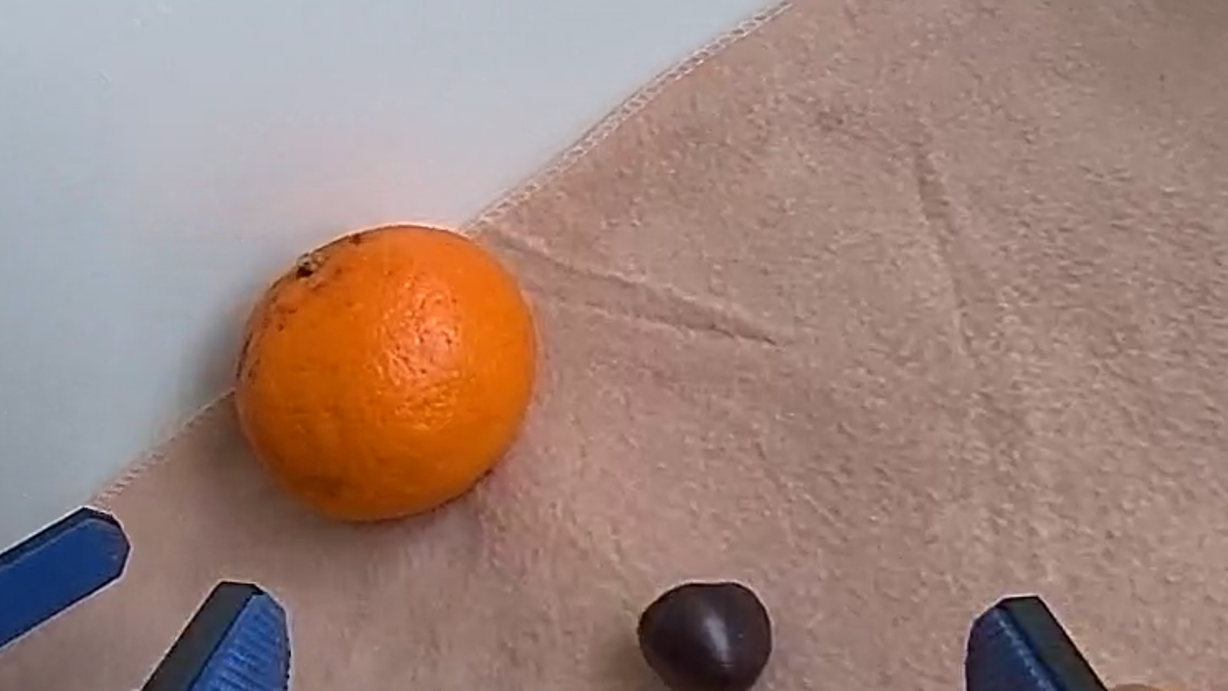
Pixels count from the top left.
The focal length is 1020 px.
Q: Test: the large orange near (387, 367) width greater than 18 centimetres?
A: no
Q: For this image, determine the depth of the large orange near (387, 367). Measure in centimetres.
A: About 20.8 centimetres from the camera.
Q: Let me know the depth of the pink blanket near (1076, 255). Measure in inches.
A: It's 8.5 inches away.
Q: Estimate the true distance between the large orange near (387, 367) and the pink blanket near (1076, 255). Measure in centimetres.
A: Best guess: 15.5 centimetres.
